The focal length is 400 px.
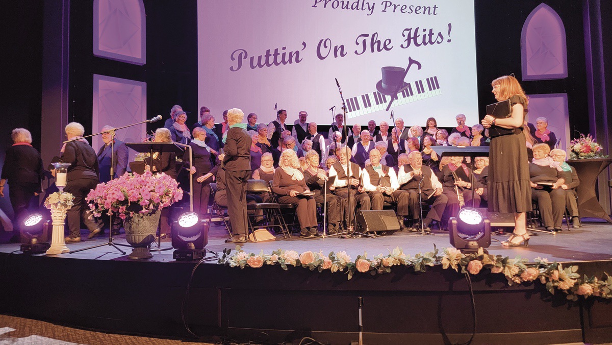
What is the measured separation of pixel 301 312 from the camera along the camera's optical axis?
2.76 metres

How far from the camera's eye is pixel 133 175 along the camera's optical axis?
3.66m

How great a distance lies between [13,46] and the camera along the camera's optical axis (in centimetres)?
620

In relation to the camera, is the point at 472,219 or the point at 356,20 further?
the point at 356,20

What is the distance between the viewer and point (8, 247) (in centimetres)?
406

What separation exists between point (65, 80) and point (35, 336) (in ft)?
15.5

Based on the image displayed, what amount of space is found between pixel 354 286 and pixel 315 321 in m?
0.36

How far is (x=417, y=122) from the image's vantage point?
771 centimetres

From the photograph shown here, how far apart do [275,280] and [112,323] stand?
1.32m

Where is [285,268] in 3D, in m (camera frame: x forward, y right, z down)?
(2.73, -0.14, 0.65)

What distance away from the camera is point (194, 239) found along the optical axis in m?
2.97

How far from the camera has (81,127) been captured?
4.85 meters

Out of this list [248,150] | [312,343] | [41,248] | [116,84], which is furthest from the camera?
[116,84]

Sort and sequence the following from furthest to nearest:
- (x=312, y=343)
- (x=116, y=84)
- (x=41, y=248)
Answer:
(x=116, y=84)
(x=41, y=248)
(x=312, y=343)

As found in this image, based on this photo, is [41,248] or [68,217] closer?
[41,248]

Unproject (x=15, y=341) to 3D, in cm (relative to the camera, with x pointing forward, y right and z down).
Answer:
(282, -203, 118)

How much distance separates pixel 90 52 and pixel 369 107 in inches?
199

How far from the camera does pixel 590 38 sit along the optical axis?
7852mm

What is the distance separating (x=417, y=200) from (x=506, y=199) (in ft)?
6.92

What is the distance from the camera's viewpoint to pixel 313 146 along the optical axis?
7.37m

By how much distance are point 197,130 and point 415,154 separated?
316 centimetres

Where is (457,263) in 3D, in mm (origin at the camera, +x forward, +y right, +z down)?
(2596, 971, 581)
